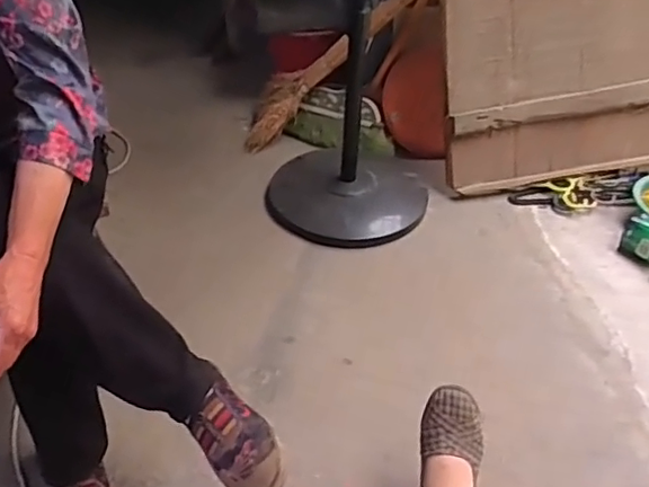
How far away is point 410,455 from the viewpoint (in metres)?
1.056

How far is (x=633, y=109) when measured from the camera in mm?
1625

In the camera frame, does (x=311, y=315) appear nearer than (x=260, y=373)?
No

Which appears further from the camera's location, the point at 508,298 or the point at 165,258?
the point at 165,258

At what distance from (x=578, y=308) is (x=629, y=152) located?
0.554 metres

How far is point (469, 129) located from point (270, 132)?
0.525 metres

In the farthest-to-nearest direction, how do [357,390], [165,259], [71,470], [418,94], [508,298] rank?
[418,94] > [165,259] > [508,298] > [357,390] > [71,470]

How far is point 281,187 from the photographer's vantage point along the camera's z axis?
157.4 centimetres

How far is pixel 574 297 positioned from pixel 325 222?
1.745ft

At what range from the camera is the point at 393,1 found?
1.545 metres

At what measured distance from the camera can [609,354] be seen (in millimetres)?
1222

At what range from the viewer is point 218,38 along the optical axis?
2.216 meters

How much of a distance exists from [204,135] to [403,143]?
578 mm

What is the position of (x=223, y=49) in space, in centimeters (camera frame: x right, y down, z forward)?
(-35.5, -67.6, 219.7)

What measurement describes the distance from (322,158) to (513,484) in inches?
34.99

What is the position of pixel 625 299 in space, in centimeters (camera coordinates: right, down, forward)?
(57.1, 10.9, 132.7)

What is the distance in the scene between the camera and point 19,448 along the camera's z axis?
1007 millimetres

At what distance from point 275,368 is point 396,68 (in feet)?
2.943

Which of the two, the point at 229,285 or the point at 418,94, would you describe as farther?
the point at 418,94

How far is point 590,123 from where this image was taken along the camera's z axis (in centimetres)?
161.8

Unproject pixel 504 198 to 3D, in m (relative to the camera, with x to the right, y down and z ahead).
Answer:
(0.413, -0.104, 1.579)

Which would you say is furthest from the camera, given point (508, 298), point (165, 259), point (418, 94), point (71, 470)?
point (418, 94)

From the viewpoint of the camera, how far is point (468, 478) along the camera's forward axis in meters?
0.898
